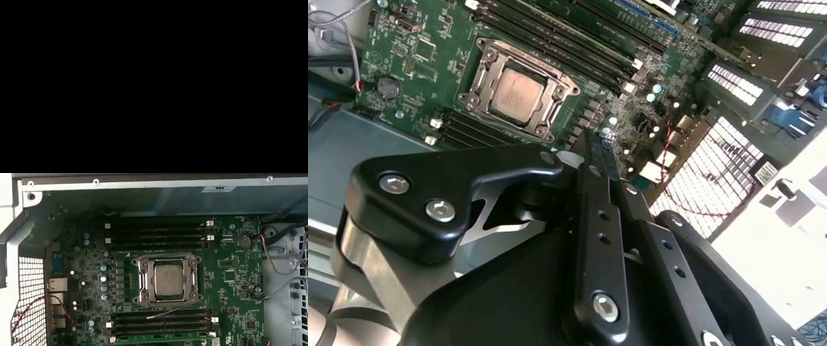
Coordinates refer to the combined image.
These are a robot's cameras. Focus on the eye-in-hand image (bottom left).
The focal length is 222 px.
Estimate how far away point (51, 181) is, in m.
0.168
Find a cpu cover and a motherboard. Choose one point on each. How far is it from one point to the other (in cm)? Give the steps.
Cpu cover: at (193, 279), depth ≈ 31.8 cm
Motherboard: at (212, 292), depth ≈ 32.5 cm
Offset in the image plane ≈ 3.5 cm
Depth offset = 32.5 - 31.8 = 0.7 cm
Total distance = √(offset in the image plane² + depth offset²) = √(3.5² + 0.7²) = 3.6 cm
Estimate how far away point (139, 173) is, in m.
0.170
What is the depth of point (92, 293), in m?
0.318
